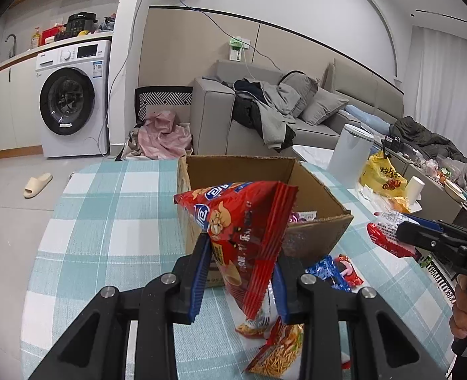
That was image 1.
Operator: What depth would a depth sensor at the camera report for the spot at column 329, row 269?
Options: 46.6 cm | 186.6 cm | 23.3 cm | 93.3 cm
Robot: 23.3 cm
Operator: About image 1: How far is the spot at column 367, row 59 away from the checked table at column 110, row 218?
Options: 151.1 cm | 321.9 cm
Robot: 321.9 cm
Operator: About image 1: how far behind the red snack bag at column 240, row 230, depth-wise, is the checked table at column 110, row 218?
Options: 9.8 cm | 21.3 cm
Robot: 21.3 cm
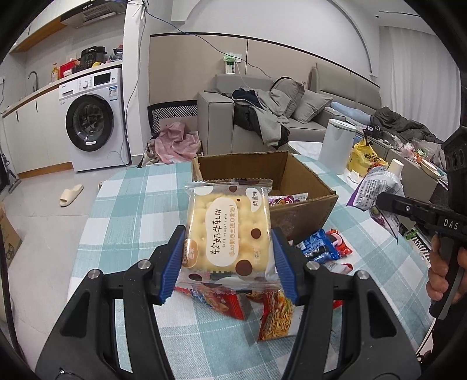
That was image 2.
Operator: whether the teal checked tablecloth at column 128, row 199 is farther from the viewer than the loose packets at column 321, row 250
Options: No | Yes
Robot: Yes
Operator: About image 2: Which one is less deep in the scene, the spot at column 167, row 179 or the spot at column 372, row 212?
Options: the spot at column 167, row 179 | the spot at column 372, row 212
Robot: the spot at column 372, row 212
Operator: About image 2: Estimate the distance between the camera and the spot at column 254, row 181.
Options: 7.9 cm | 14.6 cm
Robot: 14.6 cm
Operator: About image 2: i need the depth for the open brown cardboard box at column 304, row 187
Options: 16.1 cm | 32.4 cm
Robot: 32.4 cm
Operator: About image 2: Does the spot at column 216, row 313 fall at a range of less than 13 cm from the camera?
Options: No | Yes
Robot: No
